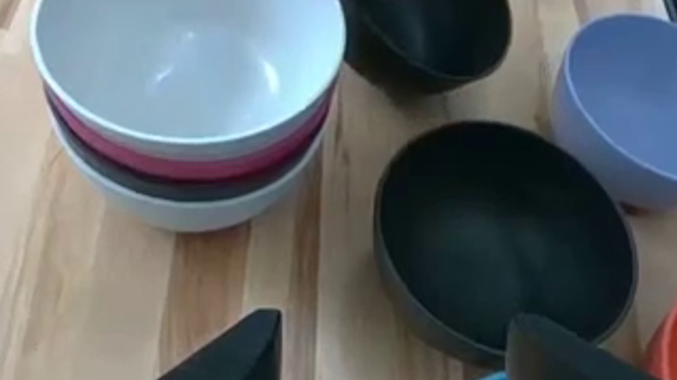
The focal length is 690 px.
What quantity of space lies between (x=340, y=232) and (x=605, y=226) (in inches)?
6.39

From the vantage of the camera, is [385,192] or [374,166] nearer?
[385,192]

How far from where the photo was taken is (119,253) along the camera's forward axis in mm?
403

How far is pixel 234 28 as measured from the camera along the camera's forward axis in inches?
15.95

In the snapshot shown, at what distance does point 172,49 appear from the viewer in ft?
1.31

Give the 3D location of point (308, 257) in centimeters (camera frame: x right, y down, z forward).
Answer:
(-1.8, 4.2, 42.5)

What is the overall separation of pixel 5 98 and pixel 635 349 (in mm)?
437

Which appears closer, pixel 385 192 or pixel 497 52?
pixel 385 192

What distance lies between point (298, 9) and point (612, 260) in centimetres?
22.9

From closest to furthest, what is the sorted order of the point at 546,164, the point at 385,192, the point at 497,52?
1. the point at 385,192
2. the point at 546,164
3. the point at 497,52

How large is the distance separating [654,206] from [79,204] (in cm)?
37.3

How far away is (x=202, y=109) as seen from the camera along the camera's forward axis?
40.0cm

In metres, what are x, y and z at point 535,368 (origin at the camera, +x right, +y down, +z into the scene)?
(0.027, 0.024, 0.093)

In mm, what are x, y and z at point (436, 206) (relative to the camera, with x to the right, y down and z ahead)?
(61, 11, 428)

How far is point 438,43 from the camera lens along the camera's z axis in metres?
0.49

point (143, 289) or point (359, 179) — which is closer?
point (143, 289)

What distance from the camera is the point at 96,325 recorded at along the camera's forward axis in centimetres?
37.7

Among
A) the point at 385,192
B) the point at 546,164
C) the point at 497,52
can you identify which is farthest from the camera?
the point at 497,52

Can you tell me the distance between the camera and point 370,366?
0.39 metres

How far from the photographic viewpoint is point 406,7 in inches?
19.52

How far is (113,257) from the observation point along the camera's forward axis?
400 mm

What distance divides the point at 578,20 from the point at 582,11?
0.043 feet

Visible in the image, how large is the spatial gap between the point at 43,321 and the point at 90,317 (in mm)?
24
